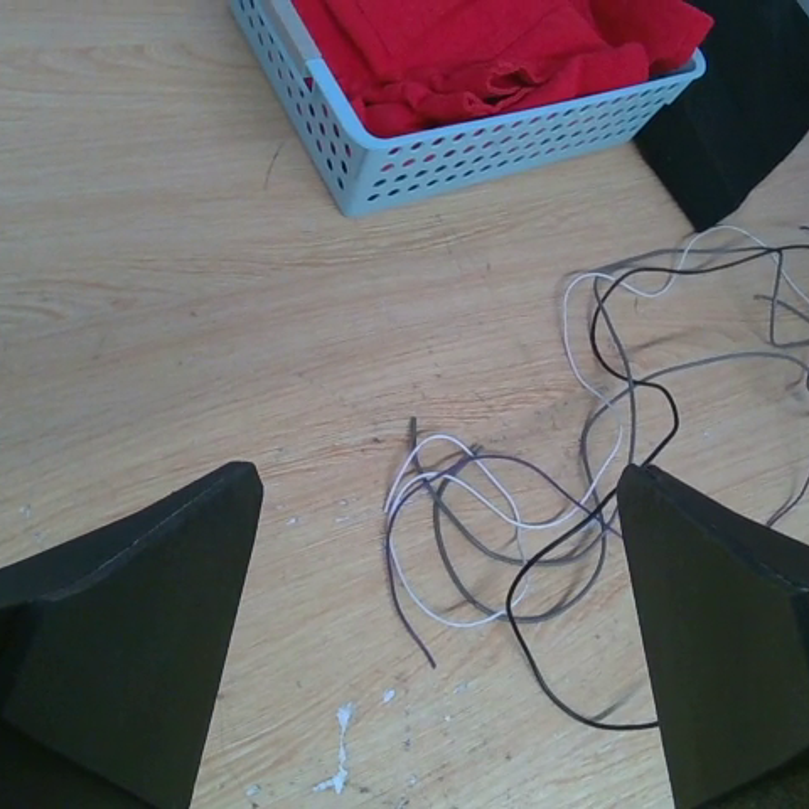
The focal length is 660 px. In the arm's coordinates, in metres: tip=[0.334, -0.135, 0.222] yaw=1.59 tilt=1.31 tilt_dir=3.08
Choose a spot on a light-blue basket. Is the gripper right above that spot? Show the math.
Light-blue basket: pixel (371, 172)
Spot straight below the gripper: (293, 603)
Gap right in the picture ≈ 0.016 m
Gap up in the picture ≈ 0.233 m
Picture right, in the arm's axes = (cos(yaw), sin(yaw)) = (cos(1.59), sin(1.59)) = (-0.019, 1.000)
Picture up, in the arm's axes = (-sin(yaw), cos(yaw)) = (-1.000, -0.019)
Move = gap right × picture right + gap up × picture up = 0.016 × (-0.019, 1.000) + 0.233 × (-1.000, -0.019) = (-0.233, 0.012) m
Goal = tip + move = (0.334, -0.135) + (-0.233, 0.012) = (0.101, -0.123) m
Length of the move = √((-0.233)² + 0.012²) = 0.233 m
Lined up (within 0.02 m)? 0.233 ≥ 0.02, so no
